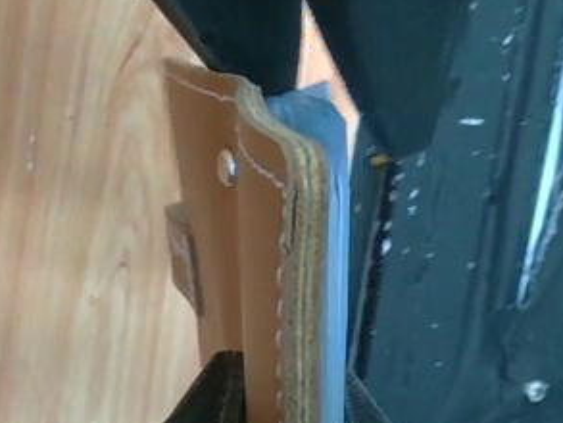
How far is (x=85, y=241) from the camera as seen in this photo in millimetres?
308

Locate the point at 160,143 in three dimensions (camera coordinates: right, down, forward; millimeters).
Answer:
(-44, -24, 308)

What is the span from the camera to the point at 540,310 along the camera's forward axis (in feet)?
1.13

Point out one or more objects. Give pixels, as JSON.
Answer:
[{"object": "holder", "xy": [273, 220]}]

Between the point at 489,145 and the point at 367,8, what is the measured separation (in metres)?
0.23

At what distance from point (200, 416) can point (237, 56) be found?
0.07 meters

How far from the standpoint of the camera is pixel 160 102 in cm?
30.7

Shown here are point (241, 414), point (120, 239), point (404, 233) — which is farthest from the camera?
point (404, 233)

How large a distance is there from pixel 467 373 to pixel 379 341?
42 mm

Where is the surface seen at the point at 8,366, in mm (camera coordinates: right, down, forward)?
(-102, 58, 308)

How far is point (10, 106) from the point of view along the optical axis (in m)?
0.30

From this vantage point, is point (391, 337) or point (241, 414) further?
point (391, 337)

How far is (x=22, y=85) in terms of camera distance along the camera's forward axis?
29.7cm

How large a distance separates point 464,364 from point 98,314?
150 millimetres

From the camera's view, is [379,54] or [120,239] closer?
[379,54]

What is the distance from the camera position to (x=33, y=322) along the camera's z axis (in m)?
0.31

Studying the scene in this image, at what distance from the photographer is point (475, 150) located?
1.089ft

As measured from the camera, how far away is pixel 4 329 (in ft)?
1.00
